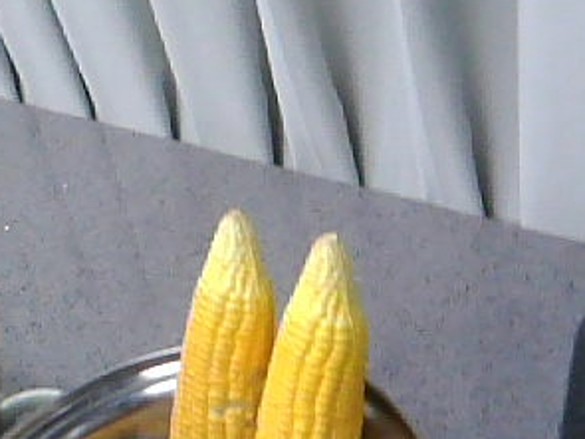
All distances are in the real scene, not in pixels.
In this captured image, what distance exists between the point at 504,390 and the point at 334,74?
0.969 ft

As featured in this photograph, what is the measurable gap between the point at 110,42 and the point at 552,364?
52.0cm

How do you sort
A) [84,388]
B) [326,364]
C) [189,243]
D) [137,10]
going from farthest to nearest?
[137,10] → [189,243] → [84,388] → [326,364]

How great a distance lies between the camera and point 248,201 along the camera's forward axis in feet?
2.810

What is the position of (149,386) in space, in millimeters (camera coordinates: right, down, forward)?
(-71, 83, 501)

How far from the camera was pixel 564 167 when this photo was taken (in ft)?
2.281

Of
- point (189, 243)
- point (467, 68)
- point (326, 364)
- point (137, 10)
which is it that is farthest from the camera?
point (137, 10)

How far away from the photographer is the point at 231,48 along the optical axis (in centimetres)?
84.3

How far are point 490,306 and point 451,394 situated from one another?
86 millimetres

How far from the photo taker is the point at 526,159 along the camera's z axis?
714 mm

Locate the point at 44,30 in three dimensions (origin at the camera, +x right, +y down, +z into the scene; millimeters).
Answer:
(-253, -192, 991)

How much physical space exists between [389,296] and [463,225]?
0.095m

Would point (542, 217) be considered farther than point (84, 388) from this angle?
Yes

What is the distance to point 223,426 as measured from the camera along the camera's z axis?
0.450 m

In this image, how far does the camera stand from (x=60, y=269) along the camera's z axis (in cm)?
83.1

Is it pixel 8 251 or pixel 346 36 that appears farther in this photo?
pixel 8 251

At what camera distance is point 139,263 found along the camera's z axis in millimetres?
816

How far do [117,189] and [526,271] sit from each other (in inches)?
15.40

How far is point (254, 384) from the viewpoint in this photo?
1.474ft

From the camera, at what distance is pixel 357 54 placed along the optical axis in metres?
0.777

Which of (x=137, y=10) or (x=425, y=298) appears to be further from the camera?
(x=137, y=10)

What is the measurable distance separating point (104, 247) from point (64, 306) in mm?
76

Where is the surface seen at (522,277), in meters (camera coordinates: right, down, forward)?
(0.165, 0.041, 0.712)
